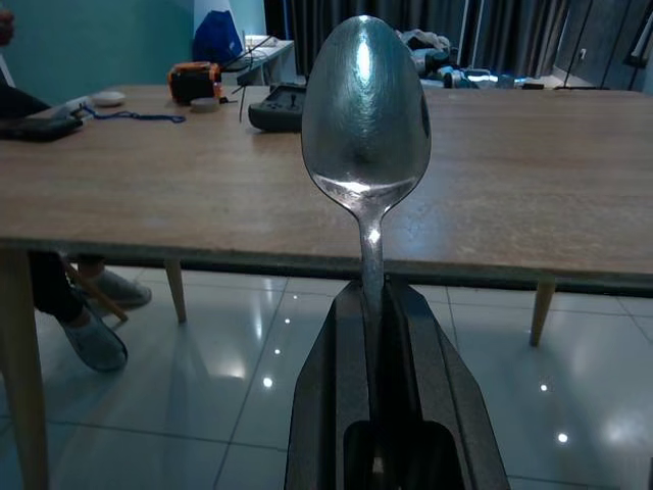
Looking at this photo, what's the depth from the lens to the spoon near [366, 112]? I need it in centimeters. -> 12.2 cm
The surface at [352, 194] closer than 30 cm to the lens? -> yes
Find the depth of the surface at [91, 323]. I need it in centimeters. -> 100.1 cm
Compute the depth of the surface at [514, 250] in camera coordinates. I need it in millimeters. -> 366 mm
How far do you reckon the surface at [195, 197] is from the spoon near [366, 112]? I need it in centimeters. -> 36.6 cm
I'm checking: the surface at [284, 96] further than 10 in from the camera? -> yes
